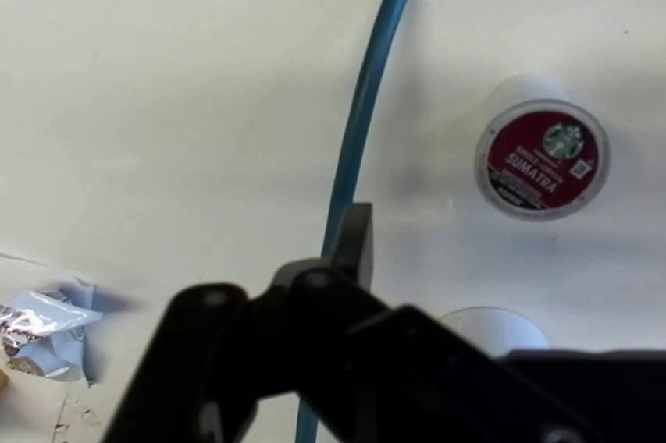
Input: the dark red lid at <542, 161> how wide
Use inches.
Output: The real-world width of the dark red lid at <542, 161> is close to 1.8 inches.
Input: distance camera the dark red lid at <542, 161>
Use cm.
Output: In camera coordinates, the dark red lid at <542, 161> has a depth of 20.6 centimetres.
